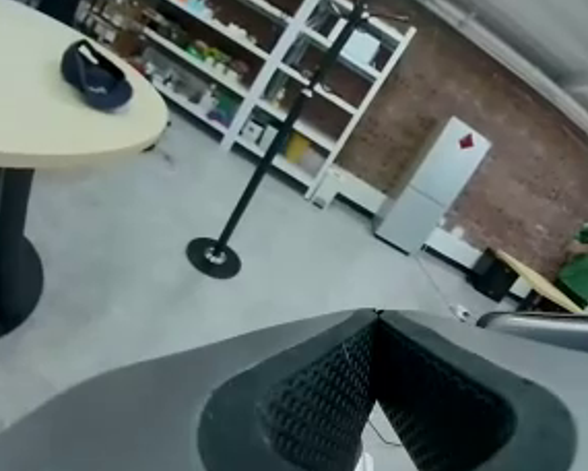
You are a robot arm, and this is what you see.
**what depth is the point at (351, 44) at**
250 cm.

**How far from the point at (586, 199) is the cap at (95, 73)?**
503 cm.

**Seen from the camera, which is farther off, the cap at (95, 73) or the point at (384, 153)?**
The point at (384, 153).

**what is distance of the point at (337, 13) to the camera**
266 cm.

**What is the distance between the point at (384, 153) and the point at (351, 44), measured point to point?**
134 cm.

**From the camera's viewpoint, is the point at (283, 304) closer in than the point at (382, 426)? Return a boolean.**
False

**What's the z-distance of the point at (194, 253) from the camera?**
161 cm.

